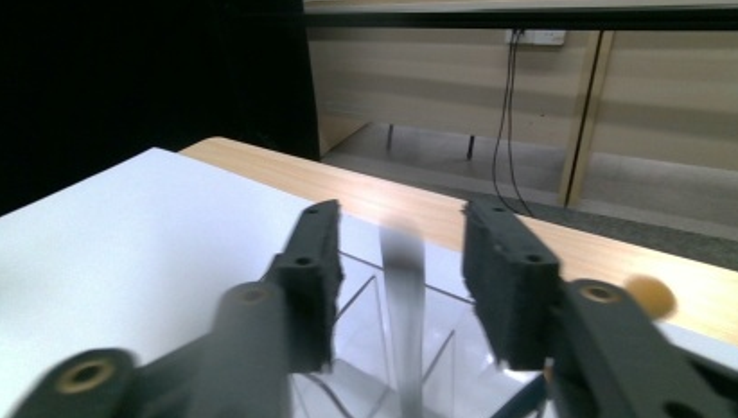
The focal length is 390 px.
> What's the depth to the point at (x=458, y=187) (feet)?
5.4 feet
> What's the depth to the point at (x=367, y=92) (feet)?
5.5 feet
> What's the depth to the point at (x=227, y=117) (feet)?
5.3 feet
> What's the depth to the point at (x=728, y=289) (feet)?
1.0 feet
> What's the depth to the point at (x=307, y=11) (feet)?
4.1 feet
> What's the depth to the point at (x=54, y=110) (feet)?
3.6 feet
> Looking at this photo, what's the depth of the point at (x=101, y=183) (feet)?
1.7 feet
